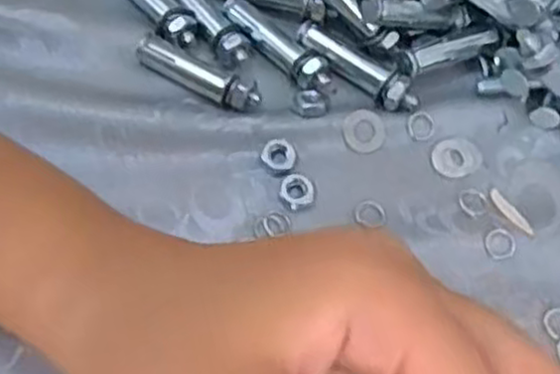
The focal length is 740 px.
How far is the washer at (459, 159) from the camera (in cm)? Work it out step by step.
Edges: (430, 158), (481, 158)
Physical span ≈ 2.0 cm
Span in the image = 481 − 430 = 51 px
Distance from the camera = focal length × physical span / span in the image = 740 × 2.0 / 51 = 29.0 cm
